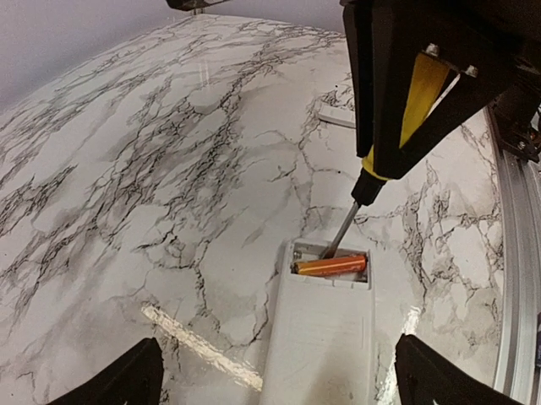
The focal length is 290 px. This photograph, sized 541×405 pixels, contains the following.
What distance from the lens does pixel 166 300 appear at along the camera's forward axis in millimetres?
157

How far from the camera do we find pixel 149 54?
0.422 metres

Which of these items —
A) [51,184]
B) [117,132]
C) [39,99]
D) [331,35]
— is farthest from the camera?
[331,35]

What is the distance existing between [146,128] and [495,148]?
0.409 meters

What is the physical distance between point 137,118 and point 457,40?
30.5 centimetres

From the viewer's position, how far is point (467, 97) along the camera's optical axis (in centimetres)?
9.4

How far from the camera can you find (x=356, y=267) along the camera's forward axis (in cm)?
16.5

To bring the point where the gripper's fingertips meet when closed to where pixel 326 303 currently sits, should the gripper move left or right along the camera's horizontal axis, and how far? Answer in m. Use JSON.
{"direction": "right", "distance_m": 0.026}

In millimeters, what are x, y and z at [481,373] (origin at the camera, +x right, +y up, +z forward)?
(128, -103, 126)

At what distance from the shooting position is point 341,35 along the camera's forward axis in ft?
1.674

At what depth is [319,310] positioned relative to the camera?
0.142 meters

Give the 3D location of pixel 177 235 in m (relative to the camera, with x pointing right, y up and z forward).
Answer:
(-0.067, -0.019, 0.187)

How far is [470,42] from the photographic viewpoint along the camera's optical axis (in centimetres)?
7.0

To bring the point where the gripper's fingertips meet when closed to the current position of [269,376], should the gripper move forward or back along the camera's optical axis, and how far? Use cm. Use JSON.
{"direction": "forward", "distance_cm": 2.6}

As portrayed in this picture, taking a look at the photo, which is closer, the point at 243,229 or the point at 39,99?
the point at 243,229

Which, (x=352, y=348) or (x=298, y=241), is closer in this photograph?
(x=352, y=348)

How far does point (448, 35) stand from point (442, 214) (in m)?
0.172

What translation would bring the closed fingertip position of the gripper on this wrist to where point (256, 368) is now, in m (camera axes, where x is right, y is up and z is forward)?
(-0.011, -0.031, 0.042)

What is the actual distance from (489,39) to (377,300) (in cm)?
14.9

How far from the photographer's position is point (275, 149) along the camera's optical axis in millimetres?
249

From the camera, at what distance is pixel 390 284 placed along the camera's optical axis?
16.9cm

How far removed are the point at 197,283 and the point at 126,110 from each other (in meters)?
0.246

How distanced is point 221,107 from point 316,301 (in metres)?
0.233

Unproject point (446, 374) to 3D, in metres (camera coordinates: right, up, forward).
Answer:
(0.049, -0.047, 0.062)

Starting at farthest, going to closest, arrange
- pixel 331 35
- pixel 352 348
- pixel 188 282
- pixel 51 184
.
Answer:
pixel 331 35
pixel 51 184
pixel 188 282
pixel 352 348

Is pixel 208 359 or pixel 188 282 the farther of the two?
pixel 188 282

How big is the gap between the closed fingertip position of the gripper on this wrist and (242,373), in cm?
5.5
